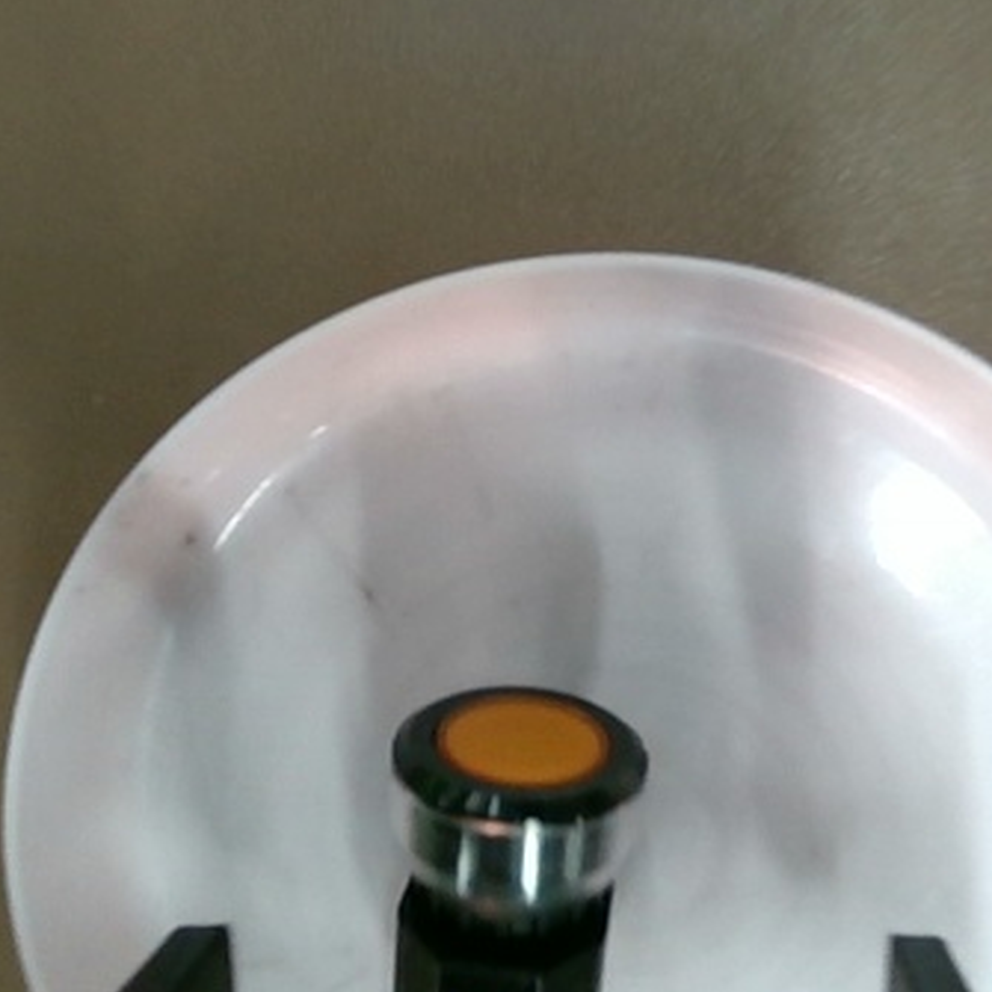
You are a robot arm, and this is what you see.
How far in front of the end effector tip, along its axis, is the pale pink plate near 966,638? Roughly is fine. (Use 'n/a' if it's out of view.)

around 8 millimeters

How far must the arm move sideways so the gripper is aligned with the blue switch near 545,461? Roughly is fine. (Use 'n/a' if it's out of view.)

n/a

